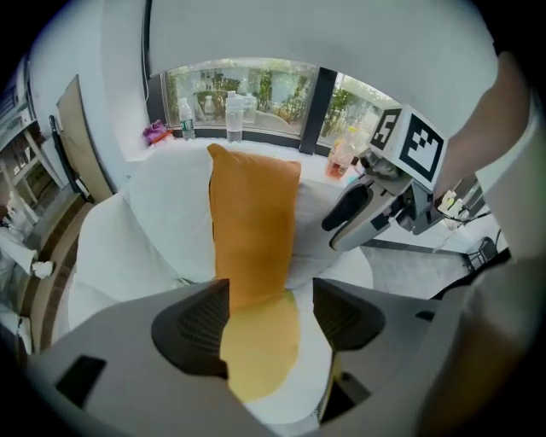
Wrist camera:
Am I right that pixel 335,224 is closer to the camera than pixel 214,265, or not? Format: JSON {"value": true}
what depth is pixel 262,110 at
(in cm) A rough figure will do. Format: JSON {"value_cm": 58}
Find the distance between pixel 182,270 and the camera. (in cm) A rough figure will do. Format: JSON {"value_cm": 31}
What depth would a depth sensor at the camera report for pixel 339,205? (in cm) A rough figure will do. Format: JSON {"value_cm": 21}
